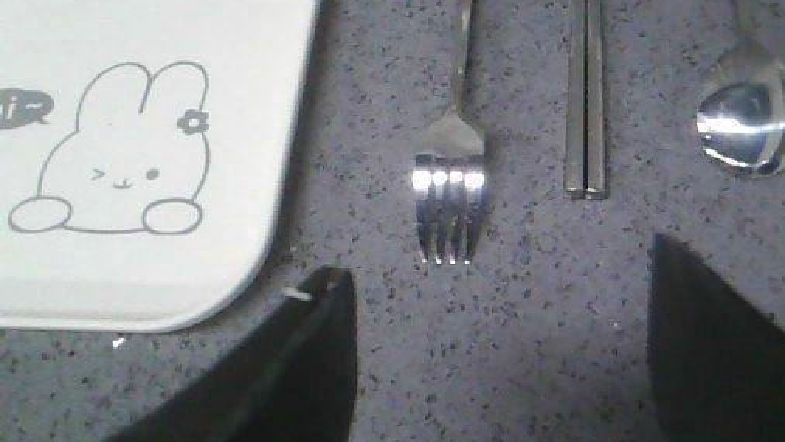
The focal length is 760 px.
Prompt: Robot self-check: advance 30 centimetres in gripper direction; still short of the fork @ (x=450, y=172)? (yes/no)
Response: no

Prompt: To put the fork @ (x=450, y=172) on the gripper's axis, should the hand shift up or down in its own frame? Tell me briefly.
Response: The gripper should go down.

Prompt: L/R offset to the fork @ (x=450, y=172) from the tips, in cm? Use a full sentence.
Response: Relative to the jaws, the side-to-side position of the fork @ (x=450, y=172) is 1.9 centimetres left.

